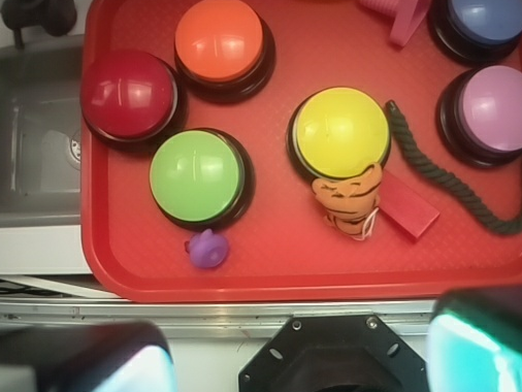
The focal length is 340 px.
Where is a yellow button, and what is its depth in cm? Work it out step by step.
Position in the image: (343, 131)
Opposite edges: (298, 154), (382, 112)
Size in the image = sqrt((382 - 298)^2 + (154 - 112)^2) = 94 px
Real size ≈ 7.1 cm
Depth = focal length * real size / size in the image = 340 * 7.1 / 94 = 25.7 cm
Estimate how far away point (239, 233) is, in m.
0.288
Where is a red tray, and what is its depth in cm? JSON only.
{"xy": [301, 274], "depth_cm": 28.8}
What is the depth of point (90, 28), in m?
0.287
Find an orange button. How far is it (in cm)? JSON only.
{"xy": [219, 40], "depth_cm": 25.5}
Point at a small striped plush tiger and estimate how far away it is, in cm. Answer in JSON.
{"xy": [349, 199], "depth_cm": 23.9}
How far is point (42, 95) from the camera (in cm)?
29.3
